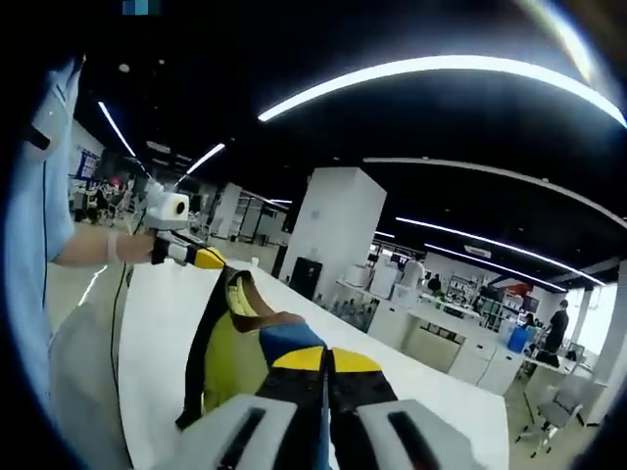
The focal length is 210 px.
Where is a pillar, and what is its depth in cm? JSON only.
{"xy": [343, 203], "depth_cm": 310.2}
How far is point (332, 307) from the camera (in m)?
2.979
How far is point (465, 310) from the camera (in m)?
3.907
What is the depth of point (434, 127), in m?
1.857
